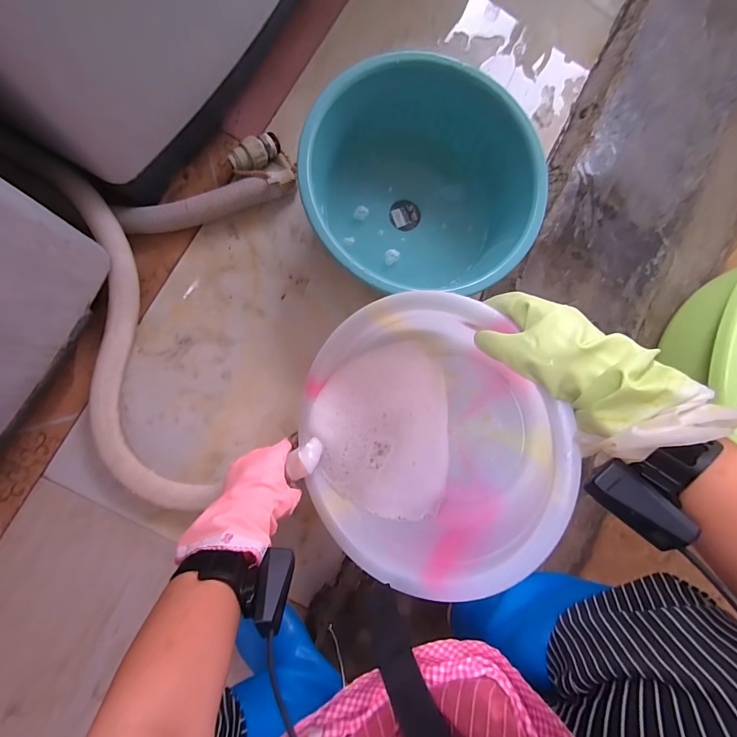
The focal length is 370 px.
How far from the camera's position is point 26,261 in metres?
0.370

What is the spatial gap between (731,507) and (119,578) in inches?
28.33

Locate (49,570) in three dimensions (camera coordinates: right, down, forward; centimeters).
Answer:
(-45.3, 28.7, 52.0)

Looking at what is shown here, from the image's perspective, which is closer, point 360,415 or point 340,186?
point 360,415

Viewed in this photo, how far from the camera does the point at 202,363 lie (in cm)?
56.8

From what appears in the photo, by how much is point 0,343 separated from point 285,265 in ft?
1.173

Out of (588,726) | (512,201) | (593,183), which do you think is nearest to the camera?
(588,726)

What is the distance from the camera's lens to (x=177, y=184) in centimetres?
57.7

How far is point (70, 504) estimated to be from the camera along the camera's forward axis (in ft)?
1.749

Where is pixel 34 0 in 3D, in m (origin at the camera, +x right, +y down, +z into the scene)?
(-0.276, -0.304, 0.302)

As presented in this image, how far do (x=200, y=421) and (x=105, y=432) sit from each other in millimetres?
124

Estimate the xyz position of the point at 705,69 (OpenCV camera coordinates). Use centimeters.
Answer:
(60.7, -53.9, 65.9)

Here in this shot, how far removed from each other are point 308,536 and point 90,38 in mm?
645

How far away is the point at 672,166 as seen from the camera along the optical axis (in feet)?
2.162

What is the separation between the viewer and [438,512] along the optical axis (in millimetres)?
527

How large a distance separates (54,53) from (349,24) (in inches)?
19.31

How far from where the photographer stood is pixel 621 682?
0.244m

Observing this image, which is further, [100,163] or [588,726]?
[100,163]

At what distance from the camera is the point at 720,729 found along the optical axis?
0.205 meters

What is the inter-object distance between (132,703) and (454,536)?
0.365 meters

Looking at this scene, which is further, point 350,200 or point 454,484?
point 350,200

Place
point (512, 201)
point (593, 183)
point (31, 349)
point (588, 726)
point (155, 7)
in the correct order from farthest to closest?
point (593, 183) → point (512, 201) → point (31, 349) → point (155, 7) → point (588, 726)

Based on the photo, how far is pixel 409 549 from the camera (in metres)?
0.474
